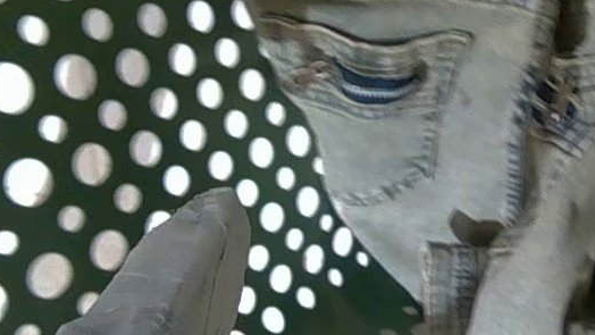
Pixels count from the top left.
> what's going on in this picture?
a close-up of a faded, light denim garment with a pocket lies by a dark green surface covered in pale dots, with greyish gripper fingers reaching in from the bottom.
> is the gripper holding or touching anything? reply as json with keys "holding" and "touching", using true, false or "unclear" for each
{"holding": "unclear", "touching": "unclear"}
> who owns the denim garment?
can't tell that from the photo.
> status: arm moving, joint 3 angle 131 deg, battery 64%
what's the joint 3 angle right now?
131 deg
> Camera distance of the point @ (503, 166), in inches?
15.7
